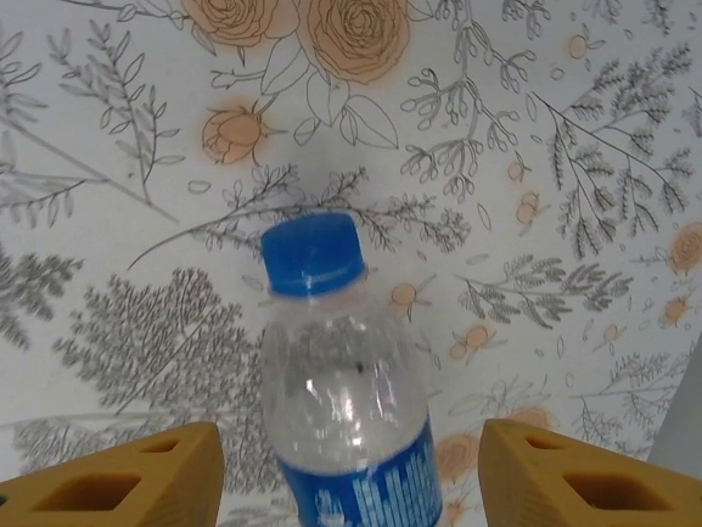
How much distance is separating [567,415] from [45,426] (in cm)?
25.1

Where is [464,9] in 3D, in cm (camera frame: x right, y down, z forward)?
(4.1, -9.1, 17.2)

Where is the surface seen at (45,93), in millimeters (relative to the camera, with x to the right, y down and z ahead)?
(-86, -48, 133)

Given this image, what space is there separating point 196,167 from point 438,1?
0.102 m

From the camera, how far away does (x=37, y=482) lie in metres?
0.067

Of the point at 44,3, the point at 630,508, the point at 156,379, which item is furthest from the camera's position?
the point at 156,379

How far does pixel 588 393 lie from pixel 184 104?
0.252 m

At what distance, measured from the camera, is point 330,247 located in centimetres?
13.9

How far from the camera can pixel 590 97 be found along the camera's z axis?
0.206 meters

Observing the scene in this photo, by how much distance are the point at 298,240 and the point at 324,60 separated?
0.065m

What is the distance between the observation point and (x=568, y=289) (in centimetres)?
23.6

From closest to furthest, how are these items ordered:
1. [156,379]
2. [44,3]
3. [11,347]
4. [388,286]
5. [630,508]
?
1. [630,508]
2. [44,3]
3. [11,347]
4. [156,379]
5. [388,286]

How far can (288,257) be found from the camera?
138mm

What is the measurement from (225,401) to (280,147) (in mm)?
97

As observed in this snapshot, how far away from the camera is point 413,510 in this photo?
0.158 metres

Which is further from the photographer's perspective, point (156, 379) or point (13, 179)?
point (156, 379)

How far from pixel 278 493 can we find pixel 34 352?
0.374 ft

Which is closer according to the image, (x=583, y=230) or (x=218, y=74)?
(x=218, y=74)

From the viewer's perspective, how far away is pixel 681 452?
0.396 meters

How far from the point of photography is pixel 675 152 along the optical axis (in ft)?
0.773

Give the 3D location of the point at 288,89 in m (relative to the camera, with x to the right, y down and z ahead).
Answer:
(-0.020, -0.057, 0.158)

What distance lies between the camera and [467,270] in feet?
0.685

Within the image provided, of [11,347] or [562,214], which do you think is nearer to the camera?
[11,347]
